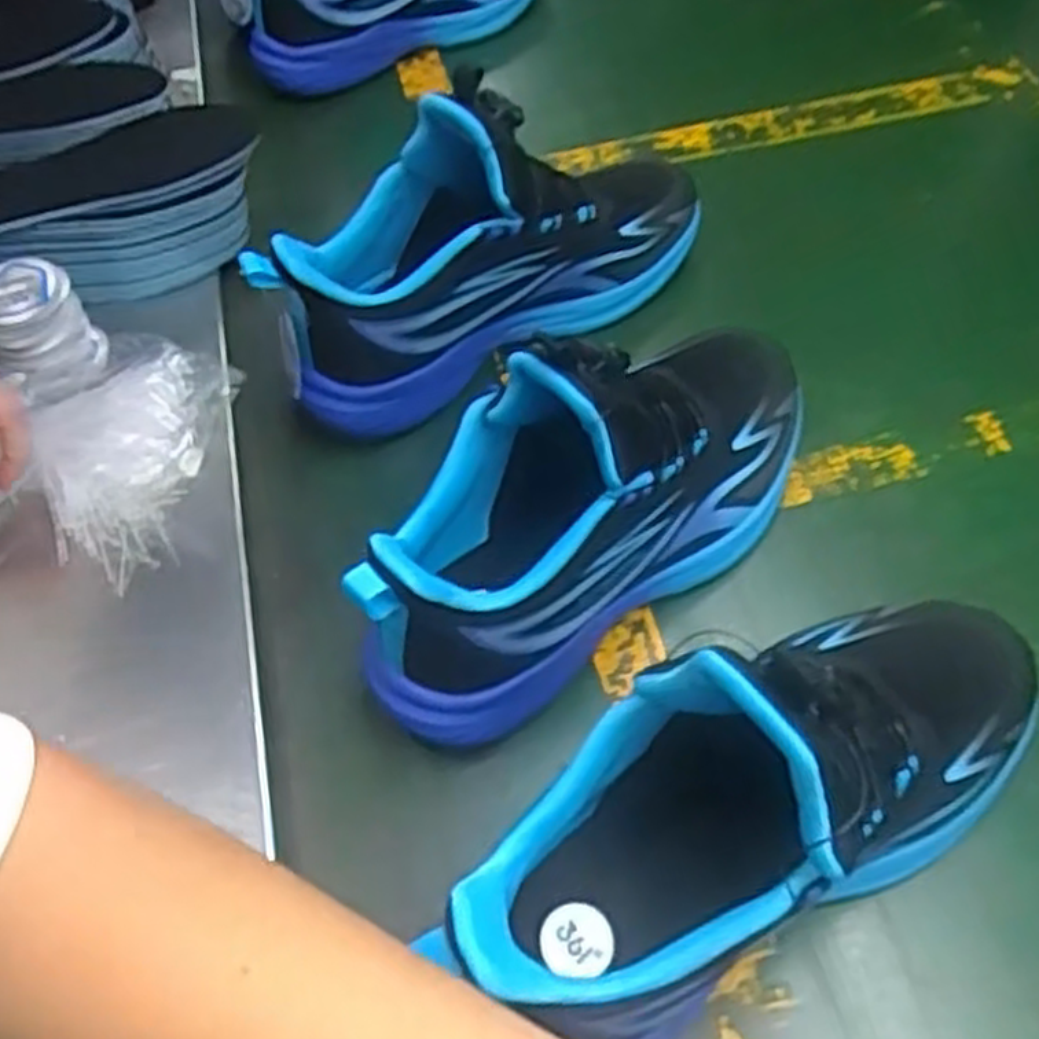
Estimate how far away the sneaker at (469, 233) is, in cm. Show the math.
Edges: (291, 386), (691, 178)
True size parallel to the image plane ≈ 25.8 cm
Size in the image = √((691 - 291)² + (386 - 178)²) = 451 px
Focal length ≈ 1050 px
Distance from the camera = focal length · true size / size in the image = 1050 · 25.8 / 451 = 60.1 cm
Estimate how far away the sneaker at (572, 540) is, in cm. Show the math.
Edges: (365, 673), (788, 356)
True size parallel to the image plane ≈ 25.0 cm
Size in the image = √((788 - 365)² + (673 - 356)²) = 529 px
Distance from the camera = focal length · true size / size in the image = 1050 · 25.0 / 529 = 49.6 cm
